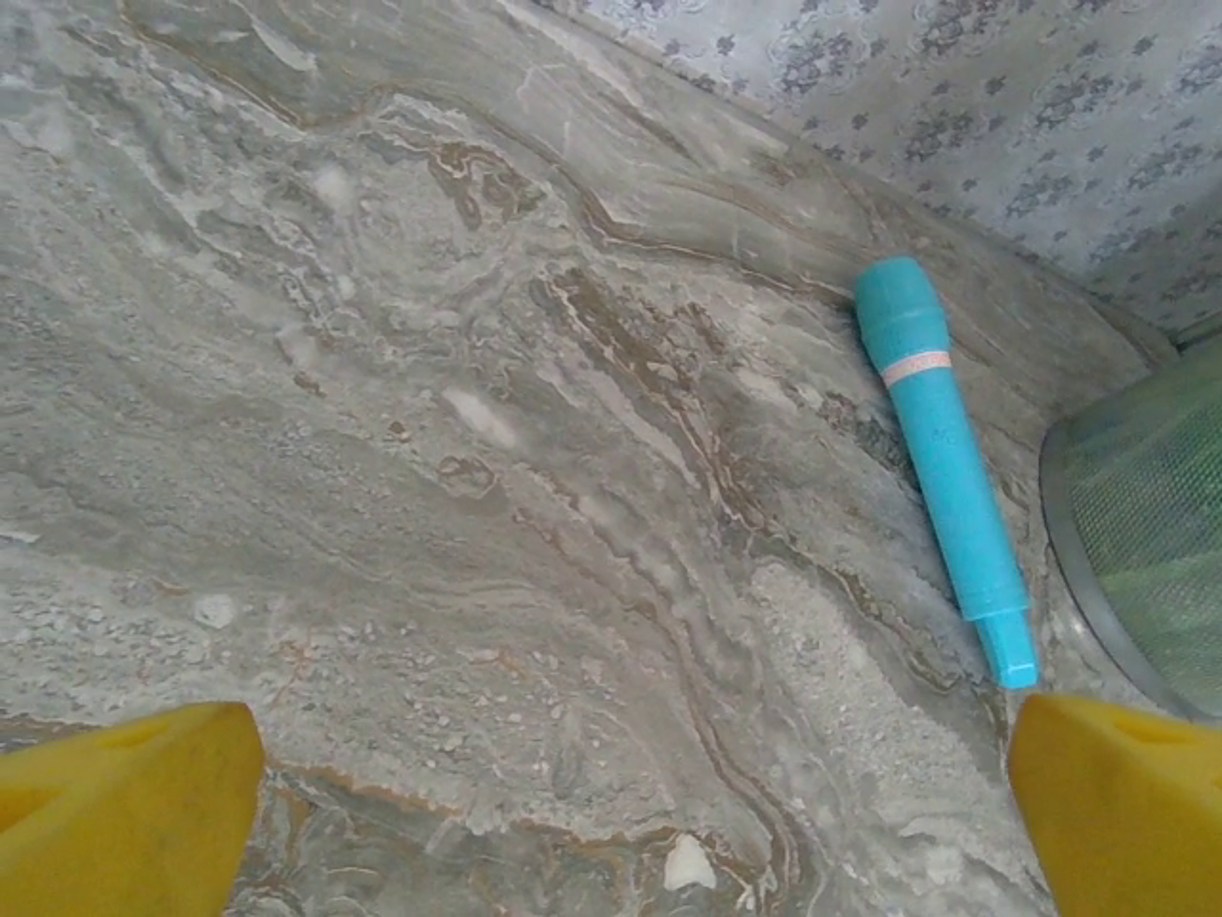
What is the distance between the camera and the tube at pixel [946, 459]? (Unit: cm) That's 39.7 centimetres.
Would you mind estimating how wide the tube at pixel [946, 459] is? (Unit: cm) It measures about 3.6 centimetres.
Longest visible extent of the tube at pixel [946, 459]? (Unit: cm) I'd guess 23.3 centimetres.
